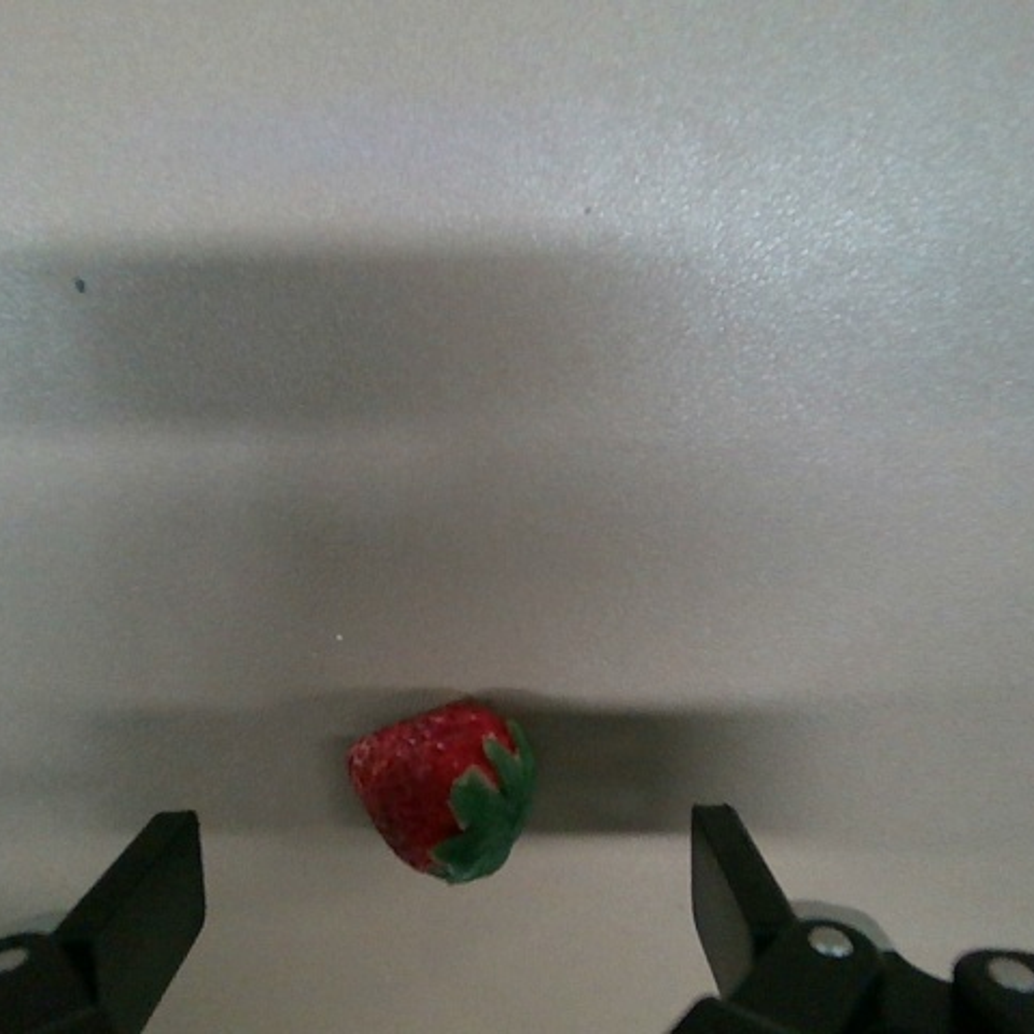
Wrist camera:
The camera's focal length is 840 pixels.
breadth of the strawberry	3 cm
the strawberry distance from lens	15 cm
